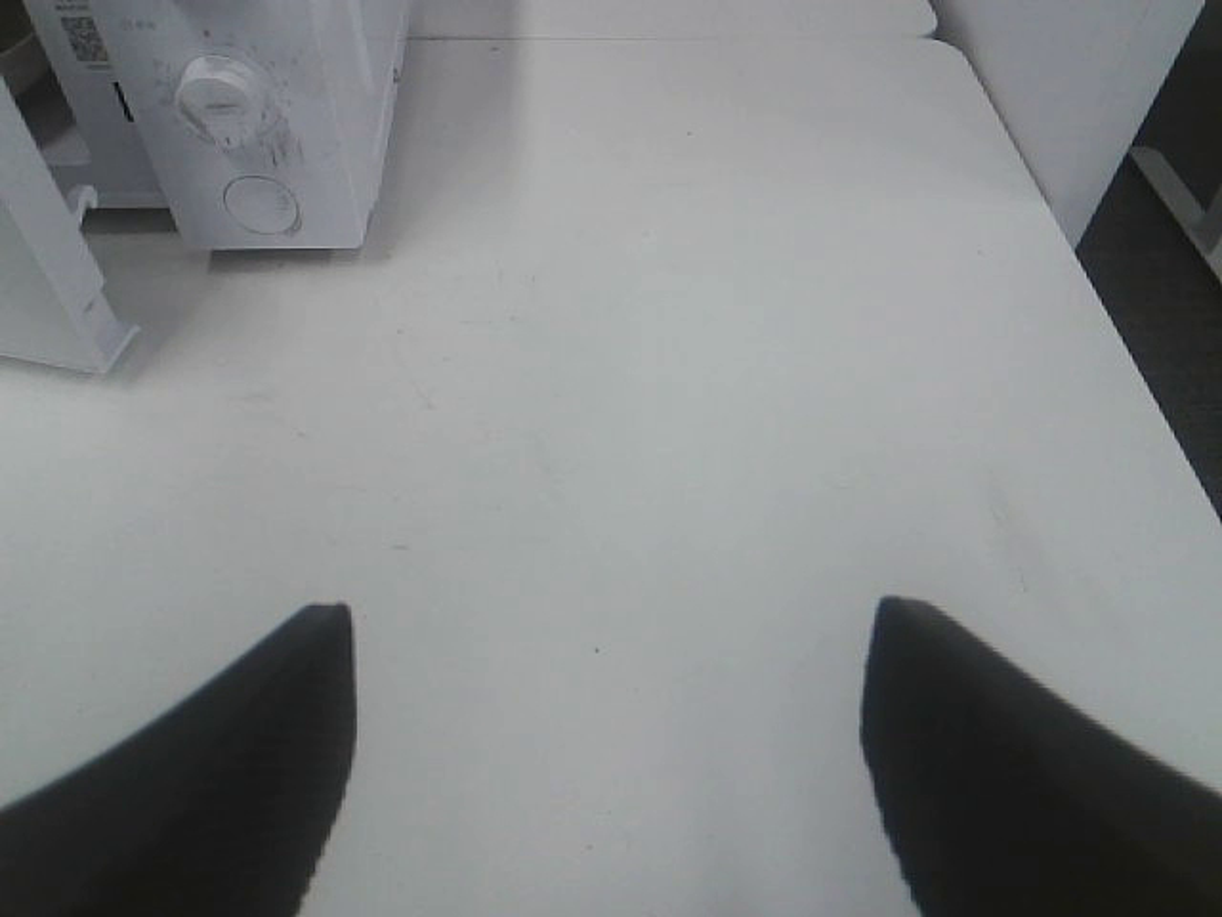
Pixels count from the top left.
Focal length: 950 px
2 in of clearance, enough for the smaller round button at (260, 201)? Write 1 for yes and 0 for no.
1
